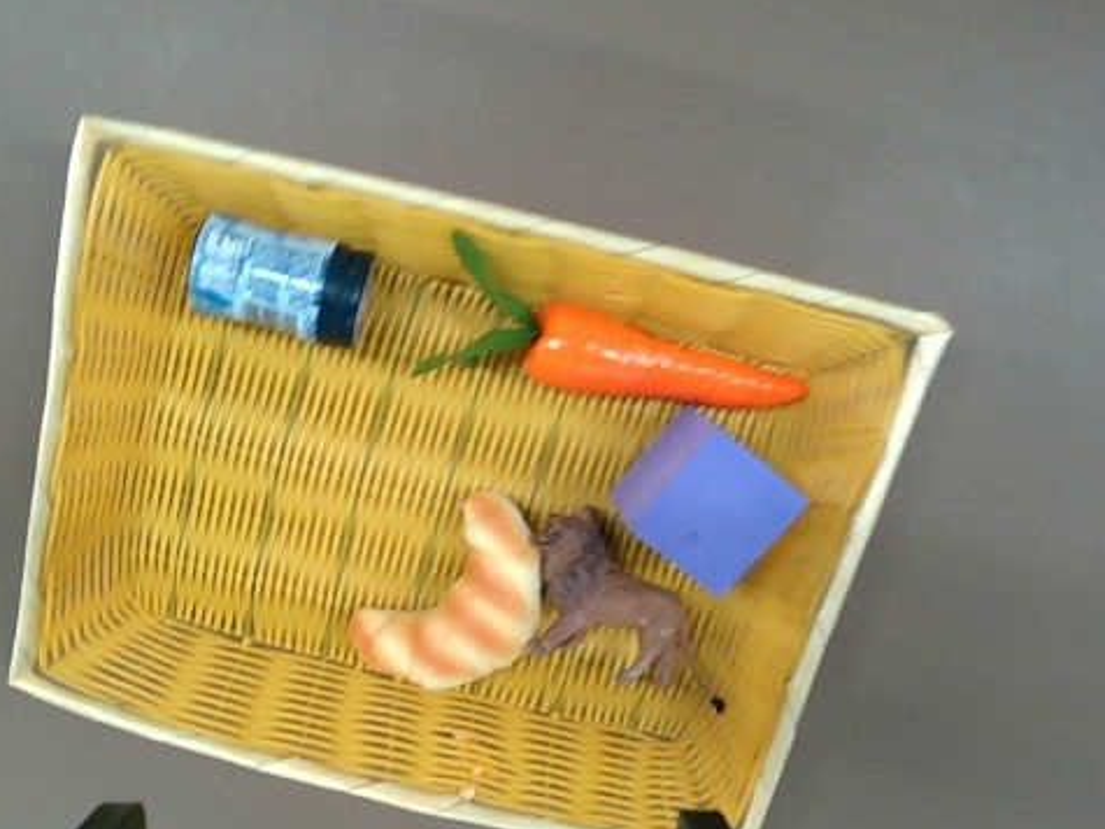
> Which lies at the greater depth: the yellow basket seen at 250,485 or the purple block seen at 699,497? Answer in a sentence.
Out of the yellow basket seen at 250,485 and the purple block seen at 699,497, the one further from the camera is the yellow basket.
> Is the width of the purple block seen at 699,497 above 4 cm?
yes
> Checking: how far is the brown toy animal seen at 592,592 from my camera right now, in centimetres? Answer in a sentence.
Measured from the camera, the brown toy animal seen at 592,592 is 45.9 cm away.
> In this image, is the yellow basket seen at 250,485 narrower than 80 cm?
yes
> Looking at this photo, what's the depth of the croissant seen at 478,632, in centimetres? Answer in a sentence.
From where the picture was taken, the croissant seen at 478,632 is about 46.0 cm away.
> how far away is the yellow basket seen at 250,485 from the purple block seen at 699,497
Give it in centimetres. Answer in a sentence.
The direct distance between the purple block seen at 699,497 and the yellow basket seen at 250,485 works out to 23.3 cm.
